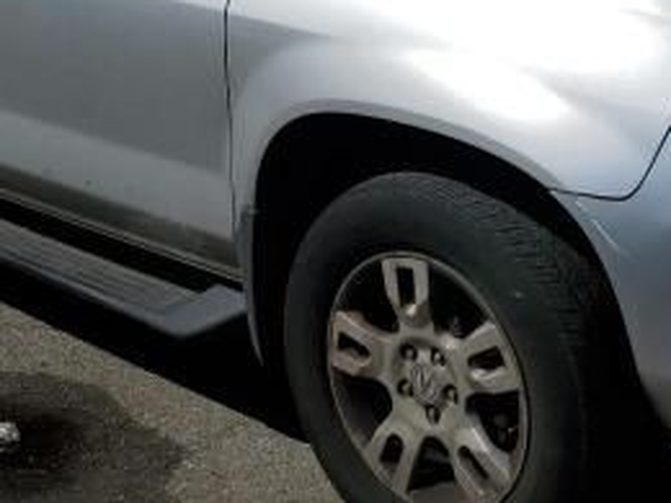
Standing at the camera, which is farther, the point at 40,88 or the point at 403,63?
the point at 40,88

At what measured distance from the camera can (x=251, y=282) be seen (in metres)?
3.09

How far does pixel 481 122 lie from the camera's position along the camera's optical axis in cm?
250

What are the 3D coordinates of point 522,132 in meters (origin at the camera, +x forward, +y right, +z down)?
(2.45, 0.31, -0.19)

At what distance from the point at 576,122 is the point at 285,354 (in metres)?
0.95

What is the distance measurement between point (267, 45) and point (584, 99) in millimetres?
736

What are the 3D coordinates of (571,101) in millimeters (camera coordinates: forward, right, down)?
(2413, 383, -243)

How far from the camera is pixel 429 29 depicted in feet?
8.58

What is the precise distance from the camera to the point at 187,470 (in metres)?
3.38

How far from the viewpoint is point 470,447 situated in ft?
9.02

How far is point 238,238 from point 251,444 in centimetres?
62

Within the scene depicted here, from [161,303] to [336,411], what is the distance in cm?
55

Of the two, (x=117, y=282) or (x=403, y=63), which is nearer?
(x=403, y=63)

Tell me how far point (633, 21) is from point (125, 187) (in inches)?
53.1

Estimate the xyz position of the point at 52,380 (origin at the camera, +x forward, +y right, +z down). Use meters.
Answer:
(3.89, -0.70, 0.32)

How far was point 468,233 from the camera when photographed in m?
2.57

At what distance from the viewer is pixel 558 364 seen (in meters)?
2.49

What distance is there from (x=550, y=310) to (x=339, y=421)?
66cm

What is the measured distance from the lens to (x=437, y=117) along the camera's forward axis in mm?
2566

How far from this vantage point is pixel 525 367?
2547mm
